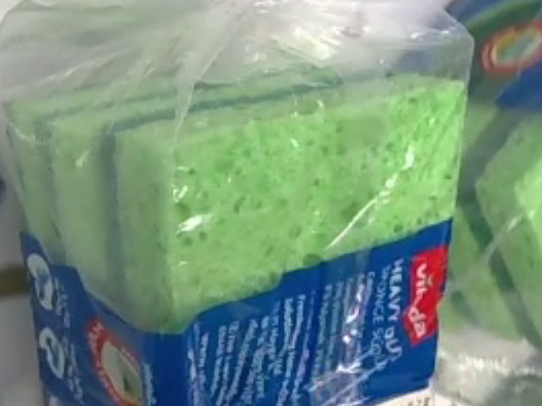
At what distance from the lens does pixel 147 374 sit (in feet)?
0.400

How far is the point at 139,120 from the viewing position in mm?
117

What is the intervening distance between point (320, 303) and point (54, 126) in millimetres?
52

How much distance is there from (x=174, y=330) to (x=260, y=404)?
0.026 m

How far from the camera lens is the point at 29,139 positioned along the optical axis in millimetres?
126

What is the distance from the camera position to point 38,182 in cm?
13.0

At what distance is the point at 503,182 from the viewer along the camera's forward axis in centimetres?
18.7

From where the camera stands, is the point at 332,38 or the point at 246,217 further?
the point at 332,38

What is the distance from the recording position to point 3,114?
0.133m

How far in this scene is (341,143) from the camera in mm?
128

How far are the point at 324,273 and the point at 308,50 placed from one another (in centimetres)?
3.7

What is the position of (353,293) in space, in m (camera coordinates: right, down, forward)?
(0.014, 0.016, 0.140)

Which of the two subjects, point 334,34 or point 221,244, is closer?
point 221,244

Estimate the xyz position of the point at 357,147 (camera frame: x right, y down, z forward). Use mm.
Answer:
(13, -8, 130)

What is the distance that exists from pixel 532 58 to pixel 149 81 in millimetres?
117

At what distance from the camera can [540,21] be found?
0.710 feet

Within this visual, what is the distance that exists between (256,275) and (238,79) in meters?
0.031

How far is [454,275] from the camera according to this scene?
21.3 cm

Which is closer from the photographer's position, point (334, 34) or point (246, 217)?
point (246, 217)

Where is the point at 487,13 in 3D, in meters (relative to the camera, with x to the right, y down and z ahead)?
(0.059, -0.051, 0.231)

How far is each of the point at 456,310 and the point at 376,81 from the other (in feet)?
0.349
